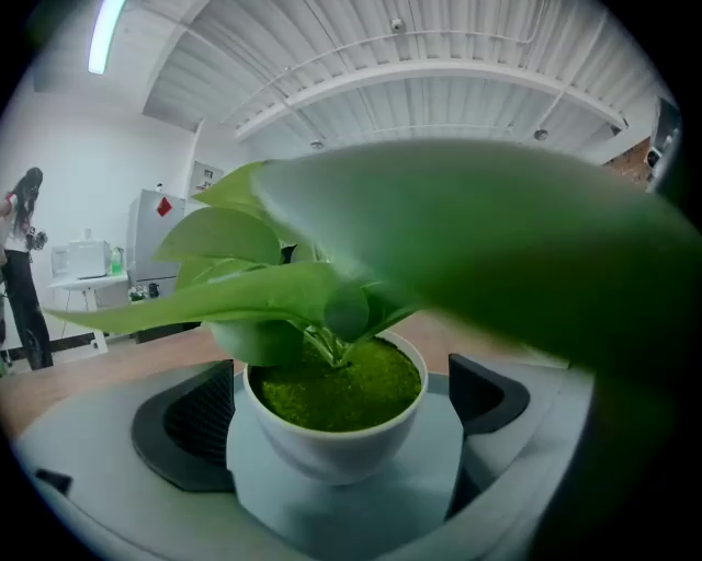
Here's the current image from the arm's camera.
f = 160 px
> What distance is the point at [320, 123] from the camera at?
76.8 in
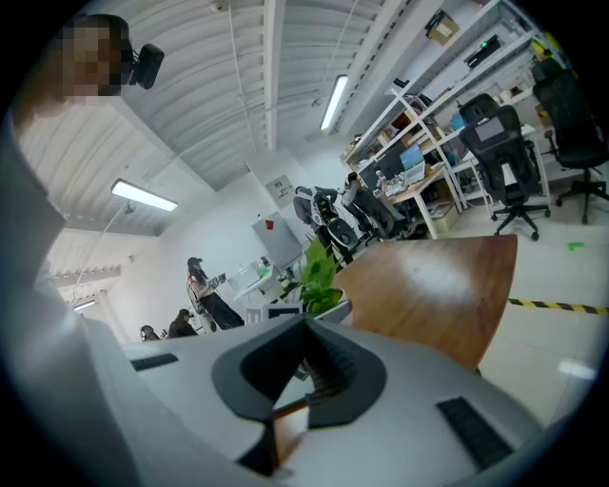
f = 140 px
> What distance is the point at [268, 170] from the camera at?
106.4 in
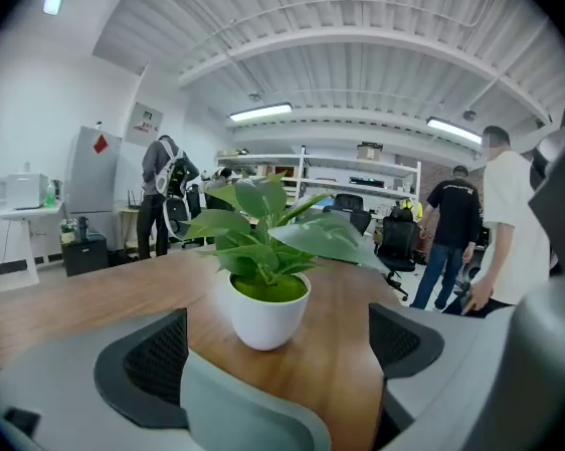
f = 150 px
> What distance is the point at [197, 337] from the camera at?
5.6 in
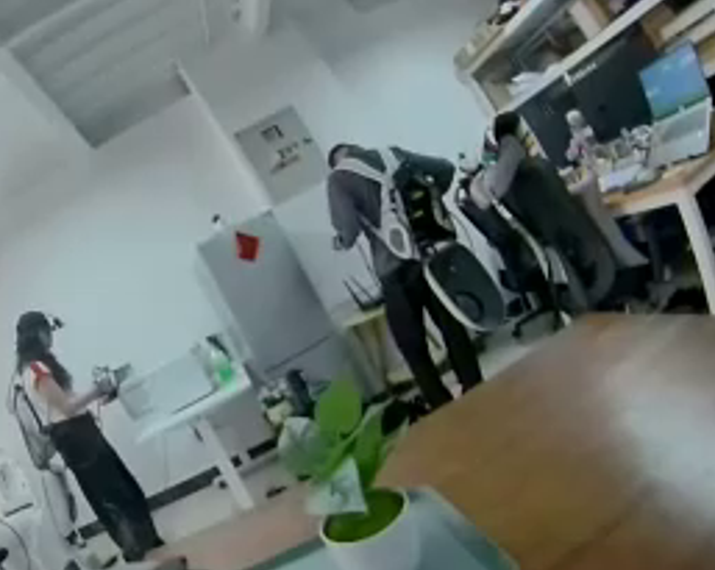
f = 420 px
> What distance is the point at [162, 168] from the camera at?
109.4 in
